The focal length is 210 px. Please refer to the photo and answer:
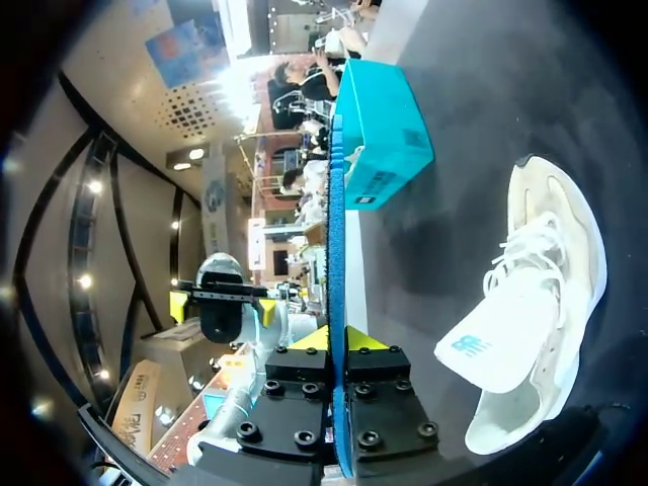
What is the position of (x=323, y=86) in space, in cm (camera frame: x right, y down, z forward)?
(-13.1, -142.5, 146.8)

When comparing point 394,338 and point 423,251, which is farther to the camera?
point 394,338

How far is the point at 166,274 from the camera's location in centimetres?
541.9

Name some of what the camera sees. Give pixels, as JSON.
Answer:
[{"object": "shoe", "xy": [542, 294]}, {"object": "insole", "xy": [336, 203]}]

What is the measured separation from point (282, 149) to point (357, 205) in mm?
6360

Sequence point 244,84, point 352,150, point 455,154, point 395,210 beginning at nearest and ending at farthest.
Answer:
point 455,154
point 395,210
point 352,150
point 244,84

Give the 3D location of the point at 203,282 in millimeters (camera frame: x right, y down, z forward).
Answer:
(-199, 50, 265)

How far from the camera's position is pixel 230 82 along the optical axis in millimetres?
4073

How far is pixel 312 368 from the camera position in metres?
0.066

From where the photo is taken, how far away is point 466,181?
0.916 feet

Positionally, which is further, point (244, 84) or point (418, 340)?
point (244, 84)

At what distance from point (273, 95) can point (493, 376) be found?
6.738 meters

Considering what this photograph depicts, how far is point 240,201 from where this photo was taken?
259.93 inches

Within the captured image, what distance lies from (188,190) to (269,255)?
409.9 cm

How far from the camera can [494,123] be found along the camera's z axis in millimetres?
191

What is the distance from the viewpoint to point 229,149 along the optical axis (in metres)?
5.558

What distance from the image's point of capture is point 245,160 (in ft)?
19.197

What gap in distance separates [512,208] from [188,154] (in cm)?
788.2
